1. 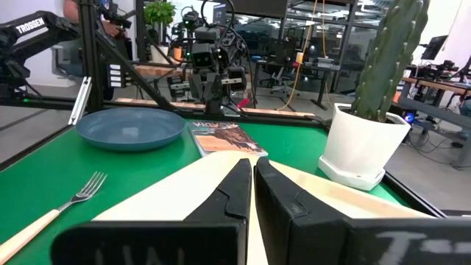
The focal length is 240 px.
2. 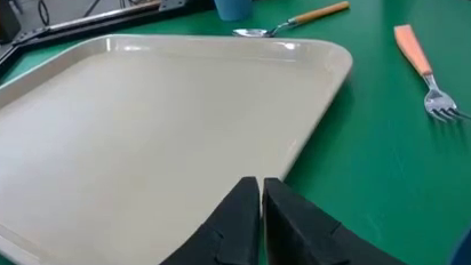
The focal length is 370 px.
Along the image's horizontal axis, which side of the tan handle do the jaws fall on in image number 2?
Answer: left
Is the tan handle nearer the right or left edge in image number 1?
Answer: left
